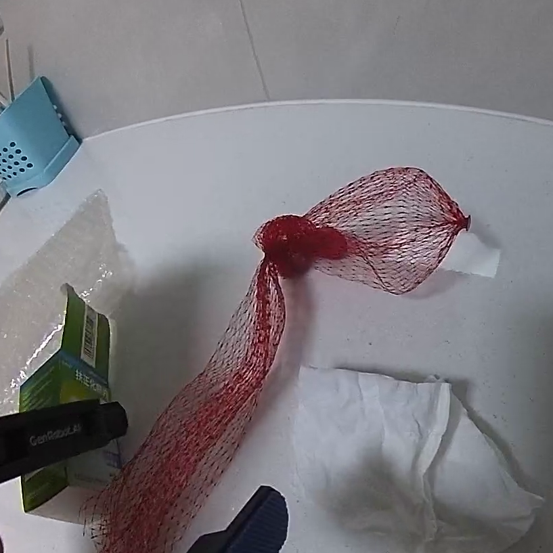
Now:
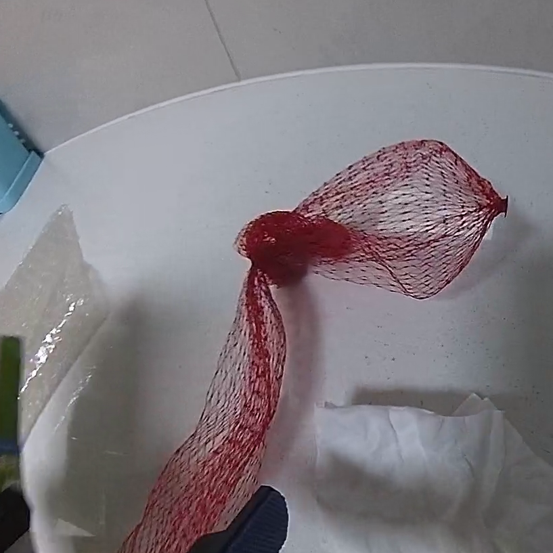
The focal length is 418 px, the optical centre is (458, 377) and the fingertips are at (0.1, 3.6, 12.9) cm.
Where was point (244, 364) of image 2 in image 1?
[249, 328]
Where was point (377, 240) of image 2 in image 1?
[365, 244]
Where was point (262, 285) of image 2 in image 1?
[271, 274]
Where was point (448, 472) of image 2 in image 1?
[399, 427]
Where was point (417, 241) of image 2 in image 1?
[395, 246]
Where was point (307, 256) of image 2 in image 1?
[311, 255]
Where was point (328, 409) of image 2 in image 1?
[311, 369]
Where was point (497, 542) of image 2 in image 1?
[436, 497]
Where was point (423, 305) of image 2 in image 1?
[398, 301]
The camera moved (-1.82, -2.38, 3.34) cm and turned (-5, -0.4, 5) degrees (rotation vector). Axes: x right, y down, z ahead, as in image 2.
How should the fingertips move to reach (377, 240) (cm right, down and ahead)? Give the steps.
In image 1: (365, 244)
Lens distortion: too large to triangulate
Depth by eye ~ 14.2 cm
Right of the camera ~ -2.9 cm
Down from the camera ~ -4.9 cm
Offset = (right, down, depth) - fingertips = (-2.9, -4.9, 14.2) - (0.1, 3.6, 12.9) = (-3.0, -8.5, 1.3) cm
Between the fingers? no
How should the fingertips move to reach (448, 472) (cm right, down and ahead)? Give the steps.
In image 1: (399, 427)
Lens distortion: small
Without the rotation = (399, 427) rotated by (5, 0.4, -5) degrees = (405, 395)
Parallax in y = 395 - 472 = -77 px
Pixels from centre = 395 - 377 = 18 px
Depth = (focal length * move down - pixels from centre * move ahead) / parallax = (418 * (-2.38) - 18 * 3.34) / (-77) = (-994.84 - 60.12) / (-77) = -1054.96 / (-77) = 13.7 cm
Right of the camera = (x - centre x) * depth / focal length = (448 - 458) * 13.7 / 418 = -0.3 cm
Down from the camera = (y - centre y) * depth / focal length = (472 - 377) * 13.7 / 418 = 3.1 cm
Offset = (right, down, depth) - fingertips = (-0.3, 3.1, 13.7) - (0.1, 3.6, 12.9) = (-0.4, -0.5, 0.8) cm
Between the fingers? maybe
